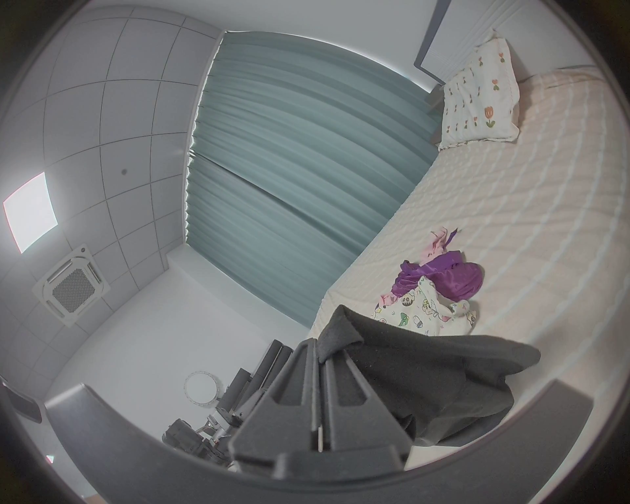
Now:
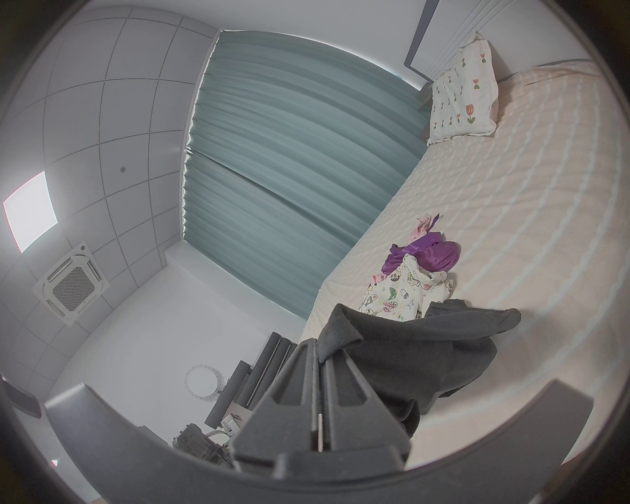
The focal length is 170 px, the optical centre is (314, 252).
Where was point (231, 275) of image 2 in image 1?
[233, 280]
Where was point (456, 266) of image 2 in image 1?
[479, 294]
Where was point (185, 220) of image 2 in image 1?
[188, 224]
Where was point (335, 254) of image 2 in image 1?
[341, 262]
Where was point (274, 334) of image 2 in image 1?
[275, 341]
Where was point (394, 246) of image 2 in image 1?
[405, 263]
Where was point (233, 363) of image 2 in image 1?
[233, 371]
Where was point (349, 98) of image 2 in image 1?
[356, 101]
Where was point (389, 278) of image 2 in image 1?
[400, 301]
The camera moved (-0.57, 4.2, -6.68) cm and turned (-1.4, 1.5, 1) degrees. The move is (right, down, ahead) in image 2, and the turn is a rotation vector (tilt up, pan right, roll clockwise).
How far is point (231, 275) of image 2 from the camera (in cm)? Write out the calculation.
In image 1: (233, 280)
Lens distortion: small
Without the rotation = (233, 280) rotated by (1.4, -1.5, -1) degrees = (228, 278)
Shift in x = 228 - 231 = -3 px, too small to triangulate
Depth by eye ~ 279.7 cm
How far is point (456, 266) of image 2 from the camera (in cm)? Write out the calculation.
In image 1: (479, 294)
Lens distortion: too large to triangulate
Depth by eye ~ 34.6 cm
